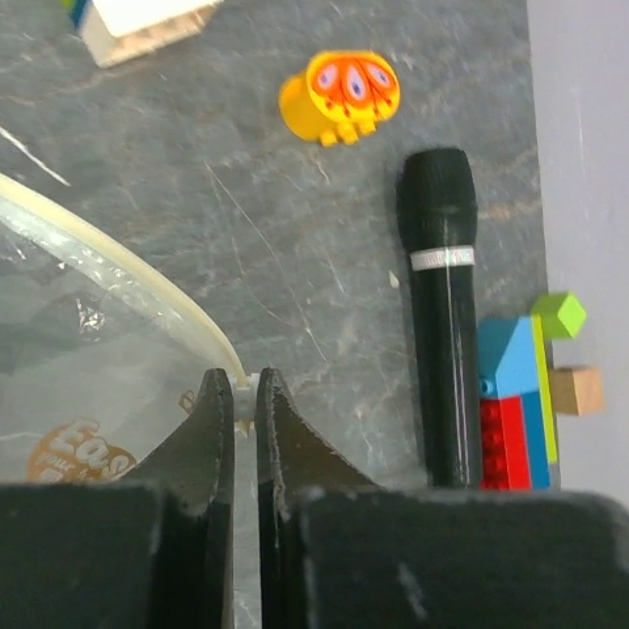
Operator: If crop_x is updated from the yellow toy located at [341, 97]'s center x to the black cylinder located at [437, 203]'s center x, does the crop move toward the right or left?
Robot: Right.
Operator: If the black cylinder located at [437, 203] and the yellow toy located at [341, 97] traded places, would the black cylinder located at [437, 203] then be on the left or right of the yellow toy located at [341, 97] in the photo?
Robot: Left.
